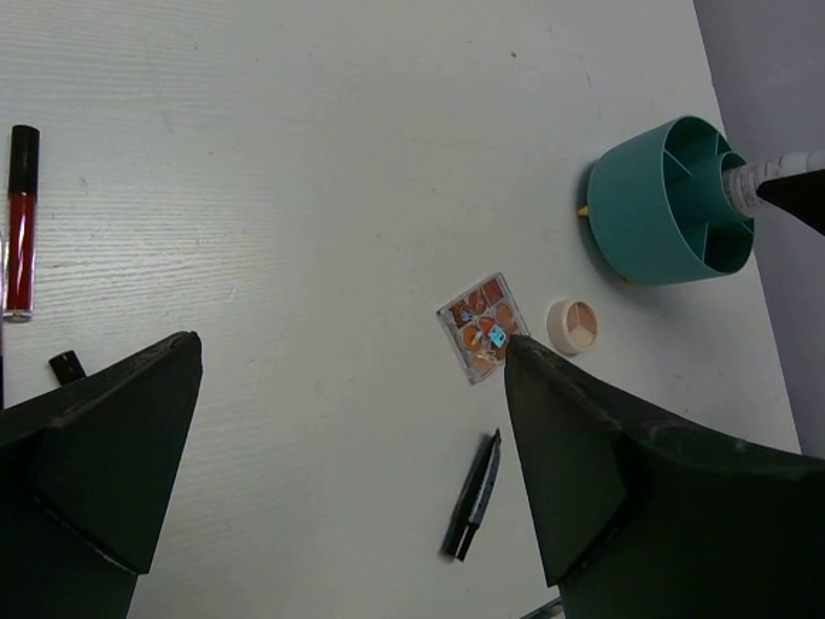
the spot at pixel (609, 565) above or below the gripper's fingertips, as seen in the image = below
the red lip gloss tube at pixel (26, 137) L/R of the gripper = left
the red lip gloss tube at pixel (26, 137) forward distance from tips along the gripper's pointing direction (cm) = 16.8
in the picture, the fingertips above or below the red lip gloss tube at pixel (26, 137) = below
